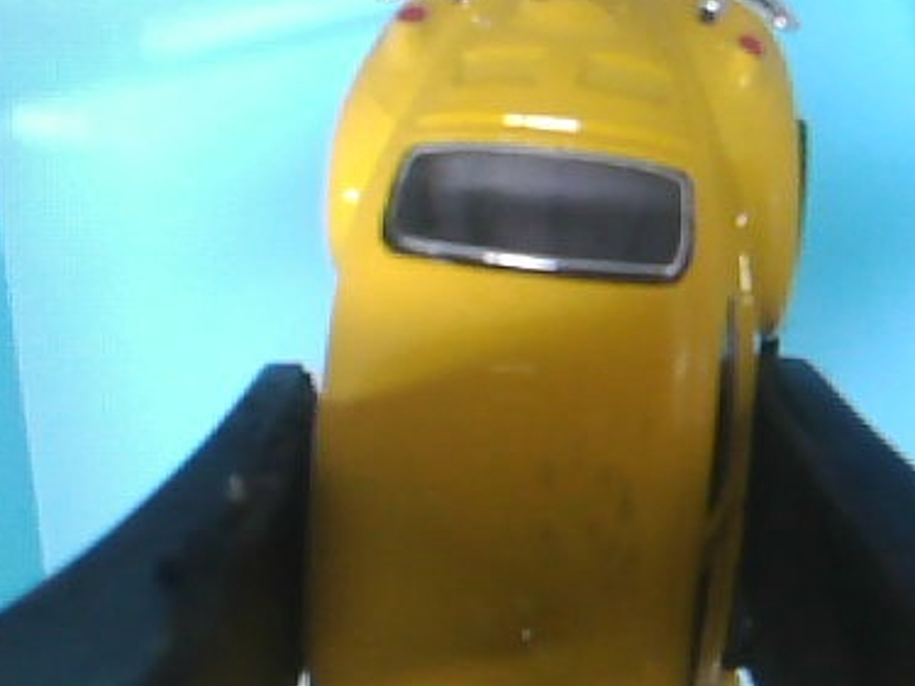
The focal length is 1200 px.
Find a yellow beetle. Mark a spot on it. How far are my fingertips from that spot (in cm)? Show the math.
Where the fingertips would meet: pixel (526, 510), depth ≈ 11.6 cm
Yellow beetle: pixel (569, 174), depth ≈ 10.4 cm
Ahead = object depth - fingertip depth = 10.4 - 11.6 = -1.2 cm
Right of the fingertips ≈ 0.4 cm
Down from the fingertips ≈ -3.2 cm
Straight-line distance = sqrt(ahead^2 + right^2 + down^2) = sqrt((-1.2)^2 + 0.4^2 + (-3.2)^2) = 3.4 cm
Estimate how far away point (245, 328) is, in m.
0.27
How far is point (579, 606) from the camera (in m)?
0.10
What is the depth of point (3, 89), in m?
0.28
